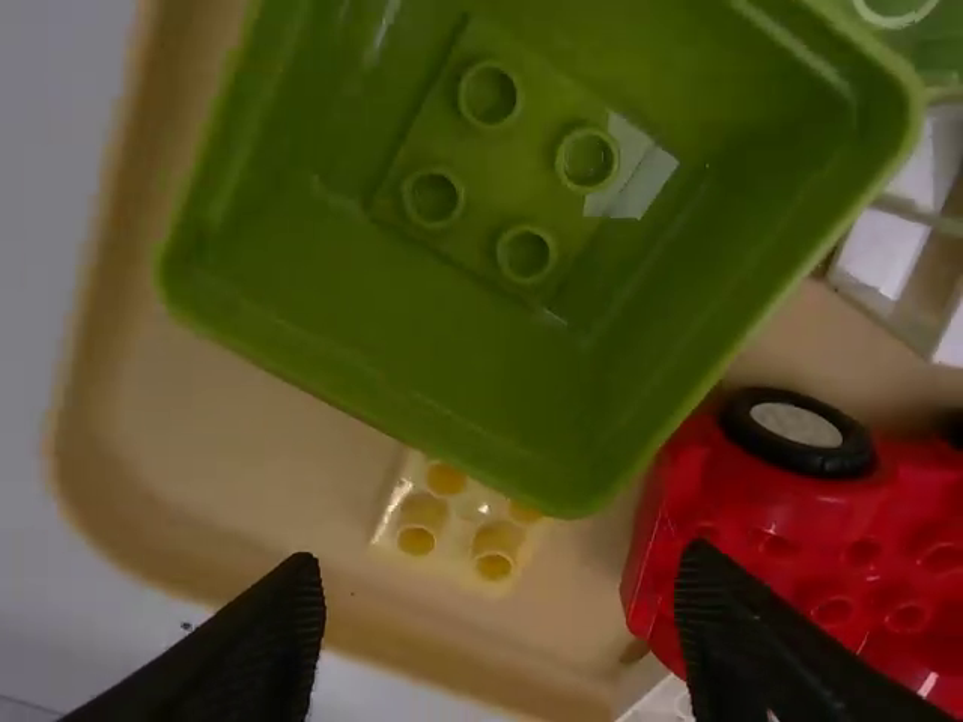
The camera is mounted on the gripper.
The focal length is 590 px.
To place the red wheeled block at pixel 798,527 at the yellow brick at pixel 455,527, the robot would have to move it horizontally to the left in the image.
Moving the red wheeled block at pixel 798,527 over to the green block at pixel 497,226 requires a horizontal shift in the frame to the left.
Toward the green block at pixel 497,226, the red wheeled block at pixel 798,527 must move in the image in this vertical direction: up.
